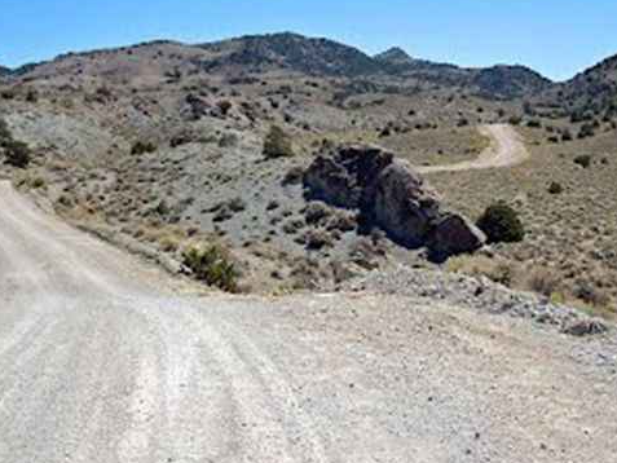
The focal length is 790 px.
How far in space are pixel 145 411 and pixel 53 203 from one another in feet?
119

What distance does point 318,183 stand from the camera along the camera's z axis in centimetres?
4489

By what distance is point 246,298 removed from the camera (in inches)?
687

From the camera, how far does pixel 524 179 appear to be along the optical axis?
58.4m

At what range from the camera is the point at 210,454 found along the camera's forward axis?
25.0 feet

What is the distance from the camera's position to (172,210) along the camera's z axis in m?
45.9

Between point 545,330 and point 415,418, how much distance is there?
527 cm

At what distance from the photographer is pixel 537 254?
36.8 metres

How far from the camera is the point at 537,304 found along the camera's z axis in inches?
573

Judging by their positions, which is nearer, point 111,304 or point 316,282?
point 111,304

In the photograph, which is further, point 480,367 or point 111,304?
point 111,304

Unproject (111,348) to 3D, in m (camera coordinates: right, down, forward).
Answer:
(-2.87, 1.72, 11.90)

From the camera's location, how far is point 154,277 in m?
22.3

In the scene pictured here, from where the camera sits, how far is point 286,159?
53021 millimetres

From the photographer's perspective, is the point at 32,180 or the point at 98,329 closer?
the point at 98,329

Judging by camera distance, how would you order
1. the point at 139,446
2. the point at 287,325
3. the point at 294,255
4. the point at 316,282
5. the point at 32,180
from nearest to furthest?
the point at 139,446, the point at 287,325, the point at 316,282, the point at 294,255, the point at 32,180

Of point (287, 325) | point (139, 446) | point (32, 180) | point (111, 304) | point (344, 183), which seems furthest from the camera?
point (32, 180)

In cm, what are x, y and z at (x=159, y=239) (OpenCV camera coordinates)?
(-533, 31, 2913)

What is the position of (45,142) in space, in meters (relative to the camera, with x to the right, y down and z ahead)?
(-23.20, -7.86, 72.61)

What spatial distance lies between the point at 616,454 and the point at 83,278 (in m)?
16.3

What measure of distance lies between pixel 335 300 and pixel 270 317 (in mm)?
1708

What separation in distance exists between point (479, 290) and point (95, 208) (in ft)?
109

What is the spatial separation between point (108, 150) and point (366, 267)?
4947 cm
